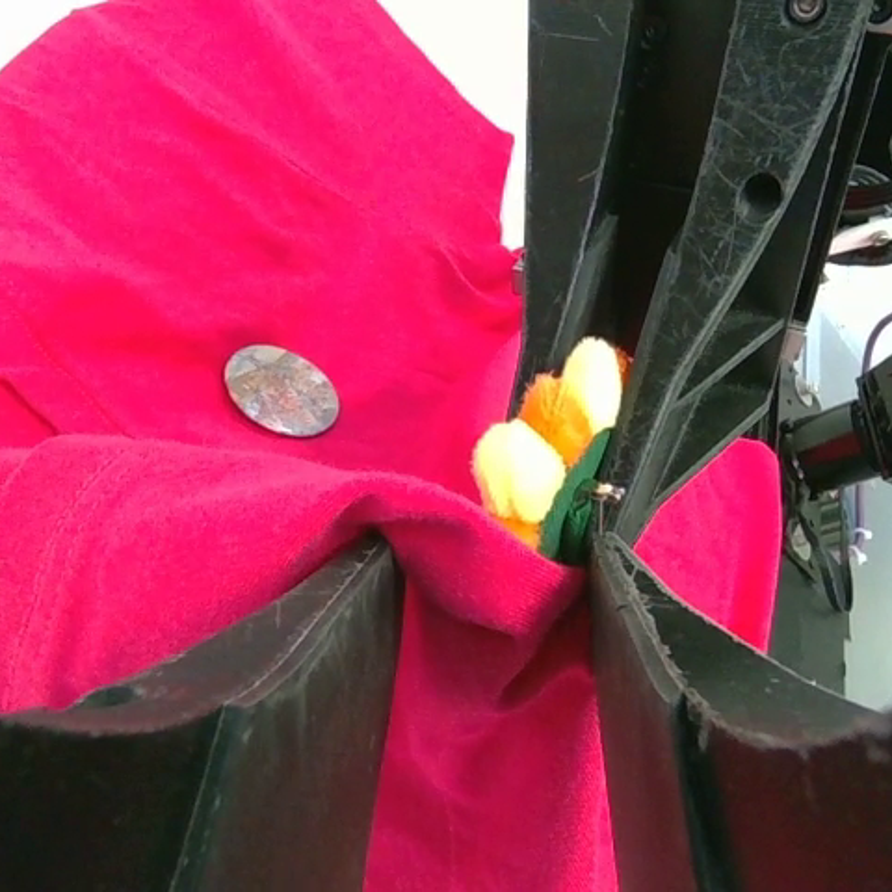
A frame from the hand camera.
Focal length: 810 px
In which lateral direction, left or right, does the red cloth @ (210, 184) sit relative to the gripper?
Left
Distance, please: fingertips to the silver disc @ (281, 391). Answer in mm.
182 mm
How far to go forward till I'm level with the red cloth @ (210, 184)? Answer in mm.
194 mm
